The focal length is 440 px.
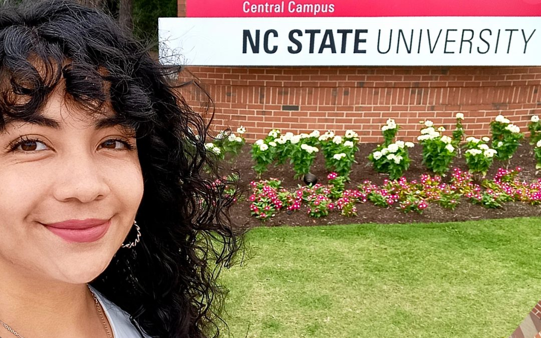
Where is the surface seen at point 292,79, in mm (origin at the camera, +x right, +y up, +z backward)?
(262, 1073, -5348)

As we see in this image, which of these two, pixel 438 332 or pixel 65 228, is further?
pixel 438 332

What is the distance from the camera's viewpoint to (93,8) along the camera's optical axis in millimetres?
1050

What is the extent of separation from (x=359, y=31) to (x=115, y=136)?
456 cm

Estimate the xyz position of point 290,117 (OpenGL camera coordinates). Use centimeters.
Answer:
(24, 64, -548)

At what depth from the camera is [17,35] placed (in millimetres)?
854

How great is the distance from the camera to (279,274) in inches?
126

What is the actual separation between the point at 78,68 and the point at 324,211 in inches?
130

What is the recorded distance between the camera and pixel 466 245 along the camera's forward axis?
3.60m

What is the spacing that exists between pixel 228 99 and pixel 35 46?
15.5 ft

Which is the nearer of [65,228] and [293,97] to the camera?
[65,228]

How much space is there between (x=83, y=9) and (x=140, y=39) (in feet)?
0.64

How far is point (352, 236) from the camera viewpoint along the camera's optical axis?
12.2 ft

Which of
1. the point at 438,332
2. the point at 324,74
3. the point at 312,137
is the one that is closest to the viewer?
the point at 438,332

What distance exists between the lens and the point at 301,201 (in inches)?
165

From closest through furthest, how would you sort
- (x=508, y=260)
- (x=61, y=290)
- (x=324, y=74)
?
1. (x=61, y=290)
2. (x=508, y=260)
3. (x=324, y=74)

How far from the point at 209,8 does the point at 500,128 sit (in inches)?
140

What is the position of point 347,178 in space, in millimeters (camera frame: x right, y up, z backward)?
(776, -96, -4488)

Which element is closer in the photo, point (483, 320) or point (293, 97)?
point (483, 320)

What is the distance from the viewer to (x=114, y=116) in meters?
0.93

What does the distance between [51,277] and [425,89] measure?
5279 millimetres

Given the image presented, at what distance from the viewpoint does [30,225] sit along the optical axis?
0.83m

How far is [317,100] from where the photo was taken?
542 centimetres
